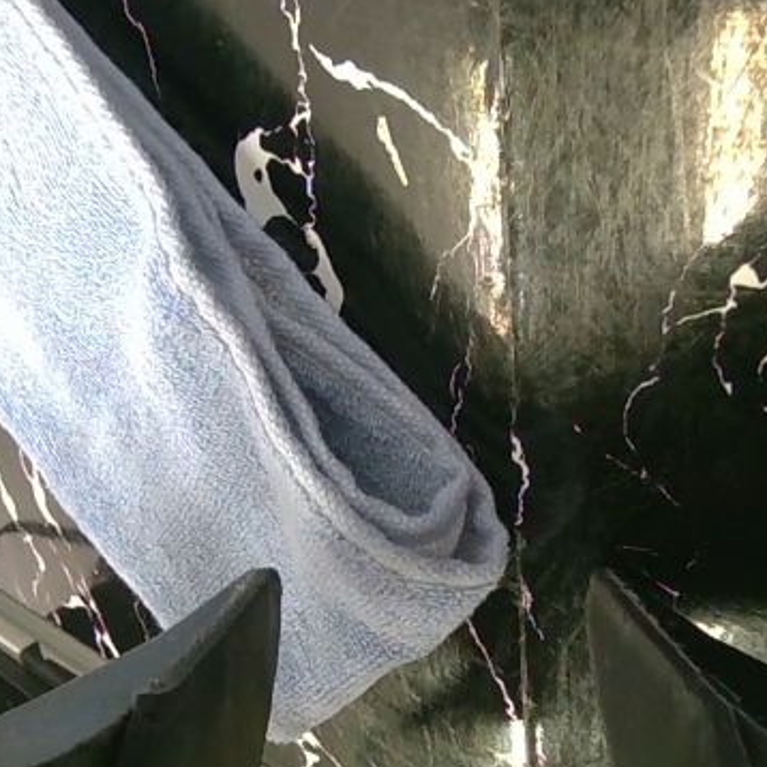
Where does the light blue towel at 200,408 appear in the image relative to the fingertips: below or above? Above.
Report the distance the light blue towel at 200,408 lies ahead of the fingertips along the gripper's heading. 3.8 centimetres.
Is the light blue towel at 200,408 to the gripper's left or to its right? Left.
